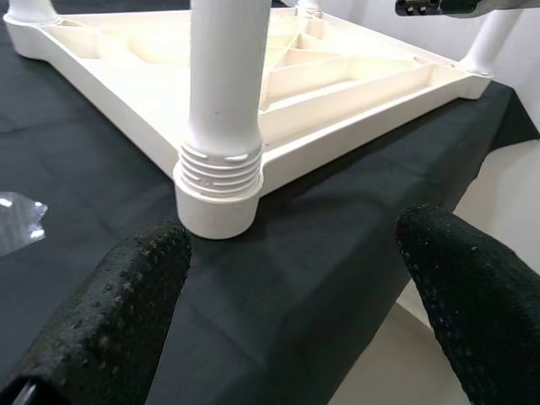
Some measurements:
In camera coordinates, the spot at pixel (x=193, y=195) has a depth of 19.2 centimetres.
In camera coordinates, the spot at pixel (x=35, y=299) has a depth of 15.8 centimetres.
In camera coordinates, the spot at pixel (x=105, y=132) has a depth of 27.0 centimetres.
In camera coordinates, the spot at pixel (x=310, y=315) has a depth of 18.2 centimetres.
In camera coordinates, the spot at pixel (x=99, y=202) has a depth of 21.2 centimetres.
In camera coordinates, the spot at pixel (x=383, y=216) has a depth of 24.6 centimetres.
